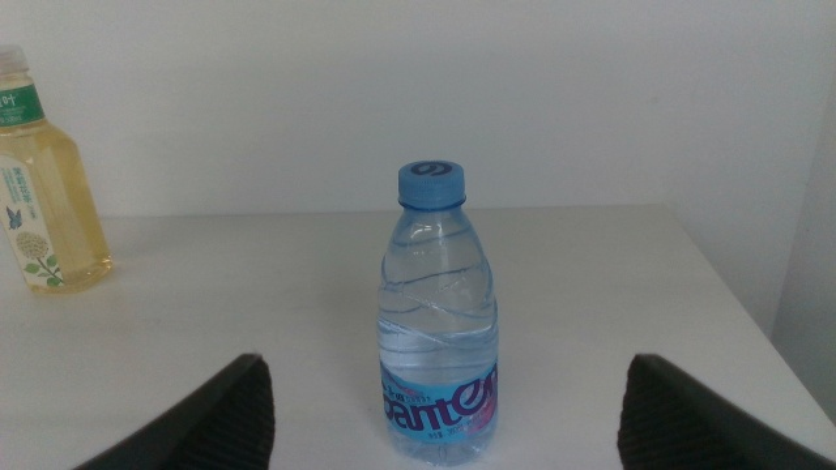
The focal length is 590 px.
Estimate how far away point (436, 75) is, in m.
0.580
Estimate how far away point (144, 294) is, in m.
0.511
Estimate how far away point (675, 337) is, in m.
0.417
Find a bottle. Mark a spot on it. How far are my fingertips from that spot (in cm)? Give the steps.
Where the fingertips would meet: pixel (450, 392), depth: about 11.9 cm
Bottle: pixel (436, 302), depth: about 27.3 cm
Ahead = object depth - fingertip depth = 27.3 - 11.9 = 15.4 cm
Right of the fingertips: about 0.2 cm
Down from the fingertips: about 0.0 cm
Total distance = sqrt(ahead^2 + right^2 + down^2) = sqrt(15.4^2 + 0.2^2 + 0.0^2) = 15.4 cm
